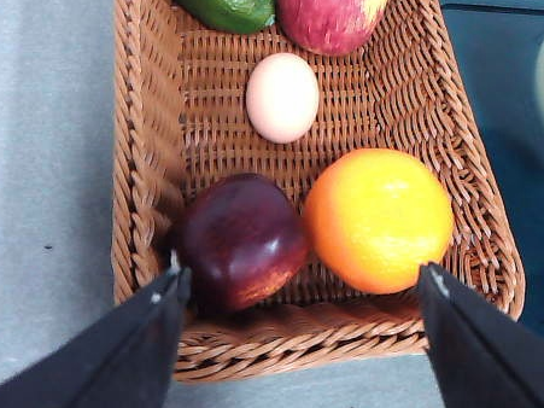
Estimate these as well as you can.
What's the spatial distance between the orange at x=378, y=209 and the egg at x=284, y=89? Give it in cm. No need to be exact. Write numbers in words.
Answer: Nine centimetres
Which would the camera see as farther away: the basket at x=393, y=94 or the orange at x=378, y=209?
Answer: The basket
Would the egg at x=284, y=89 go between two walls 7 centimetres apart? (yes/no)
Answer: Yes
